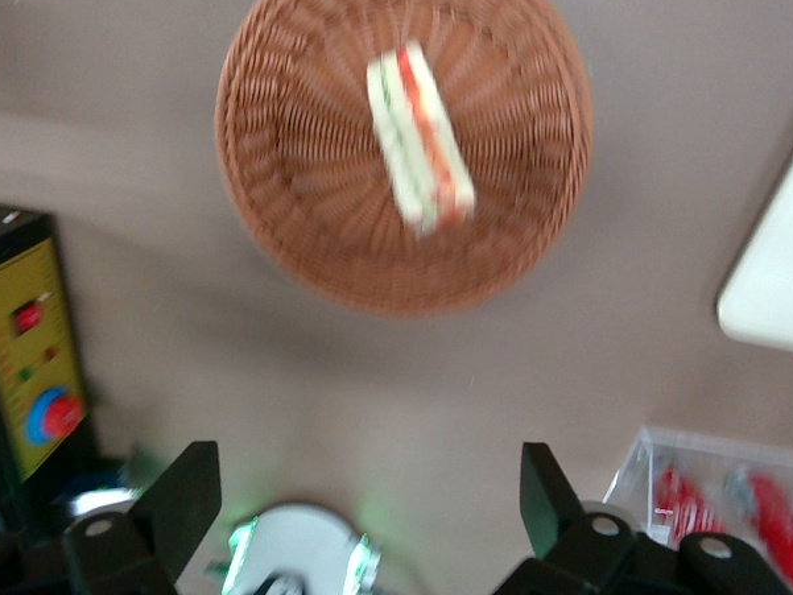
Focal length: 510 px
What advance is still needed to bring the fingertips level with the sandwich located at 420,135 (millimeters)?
219
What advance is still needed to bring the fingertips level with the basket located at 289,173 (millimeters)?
319
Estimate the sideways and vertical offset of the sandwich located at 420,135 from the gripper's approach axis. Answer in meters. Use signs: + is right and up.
0.019, 0.123
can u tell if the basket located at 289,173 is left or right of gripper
left
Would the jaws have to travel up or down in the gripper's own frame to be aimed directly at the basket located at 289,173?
up
